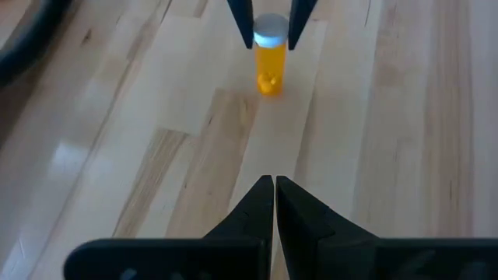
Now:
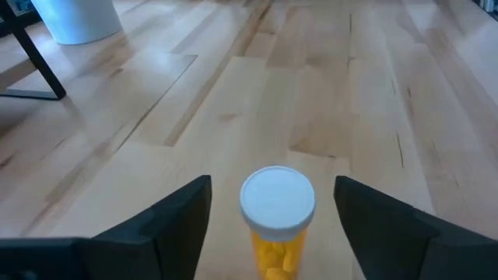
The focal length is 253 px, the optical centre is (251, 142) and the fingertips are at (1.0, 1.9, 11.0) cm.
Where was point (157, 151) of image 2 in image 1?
[189, 21]
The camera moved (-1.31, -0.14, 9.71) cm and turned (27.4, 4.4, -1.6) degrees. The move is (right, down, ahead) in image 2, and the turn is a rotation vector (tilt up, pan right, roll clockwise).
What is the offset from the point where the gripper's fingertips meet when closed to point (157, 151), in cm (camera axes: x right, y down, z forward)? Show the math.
Same point in image 1: (189, 21)
Lens distortion: small
Without the rotation = (189, 21) rotated by (-27.4, -4.4, 1.6) degrees = (177, 147)
Parallax in x = 177 - 157 = 20 px
Pixels from centre = 177 - 251 = -74 px
Depth = (focal length * move right - pixels from centre * move ahead) / parallax = (253 * (-1.31) - (-74) * 9.71) / 20 = (-331.43 - (-718.54)) / 20 = 387.11 / 20 = 19.4 cm
Right of the camera = (x - centre x) * depth / focal length = (157 - 251) * 19.4 / 253 = -7.2 cm
Down from the camera = (y - centre y) * depth / focal length = (151 - 142) * 19.4 / 253 = 0.7 cm
Offset = (right, down, depth) - fingertips = (-7.2, 0.7, 19.4) - (1.0, 1.9, 11.0) = (-8.2, -1.2, 8.4) cm
Would the fingertips close on that exact spot? no
